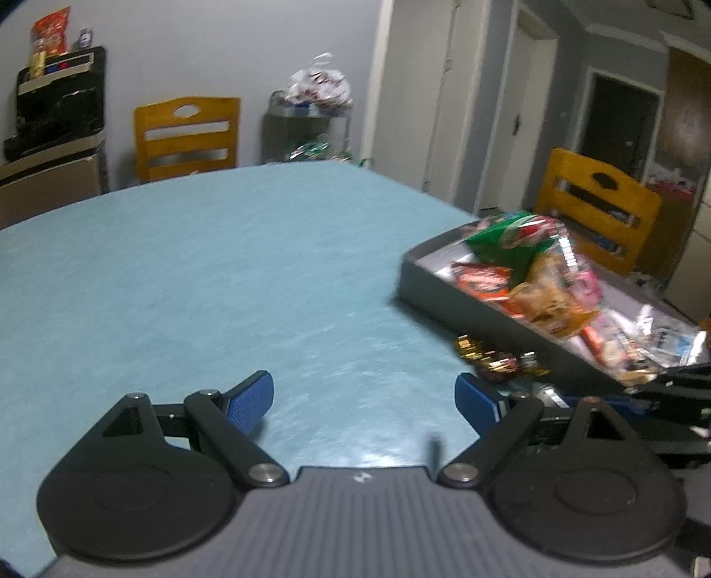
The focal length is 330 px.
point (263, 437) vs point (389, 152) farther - Point (389, 152)
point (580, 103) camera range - 9.0 feet
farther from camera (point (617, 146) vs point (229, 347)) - Point (617, 146)
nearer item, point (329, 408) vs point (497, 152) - Point (329, 408)
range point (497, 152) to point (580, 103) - 5.3 feet
